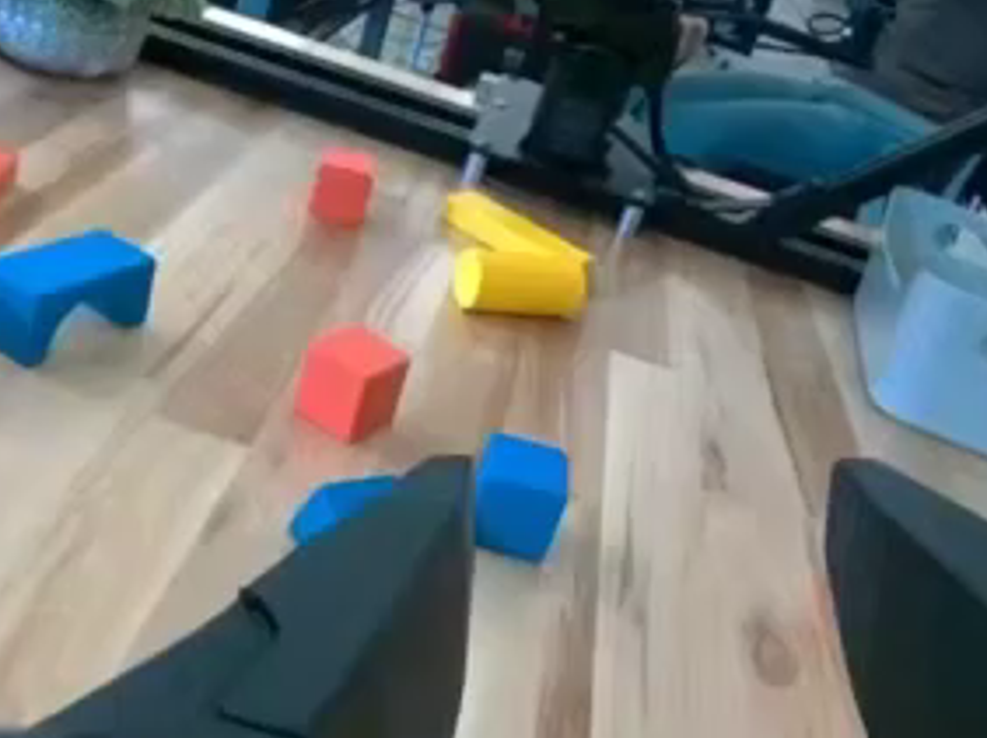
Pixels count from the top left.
Which way should the wrist camera pan, right or left, to push the blue block @ x=89, y=271 out of the image soonest?
=> Right.
In the camera's image, would moving the red-orange cube @ x=355, y=362 straight to the right head it toward the blue block @ x=89, y=271?
=> No.
